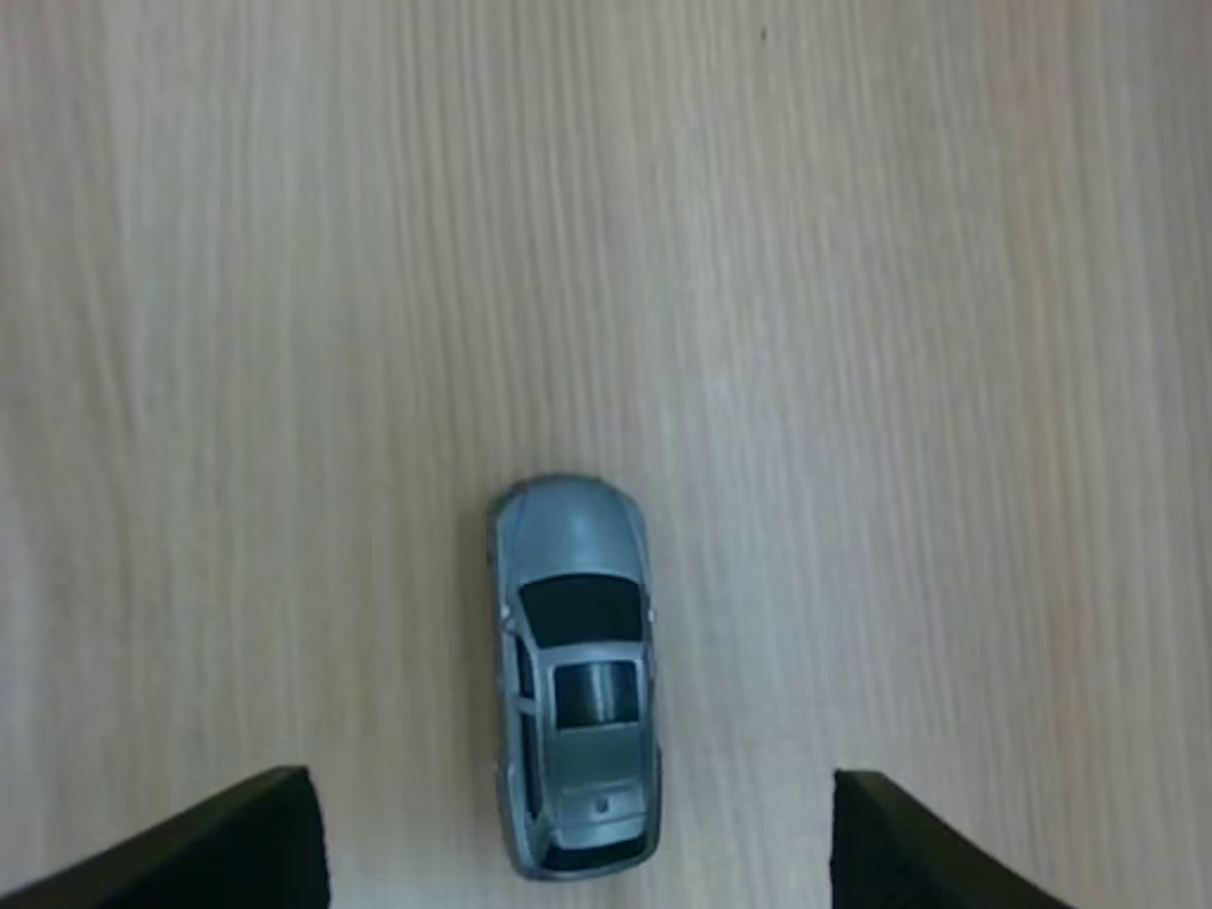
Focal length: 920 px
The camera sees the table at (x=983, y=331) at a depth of 19.9 centimetres.
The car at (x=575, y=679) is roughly 2.5 centimetres across.
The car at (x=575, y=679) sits 14.8 centimetres from the camera.
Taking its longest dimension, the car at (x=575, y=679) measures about 6.7 centimetres.
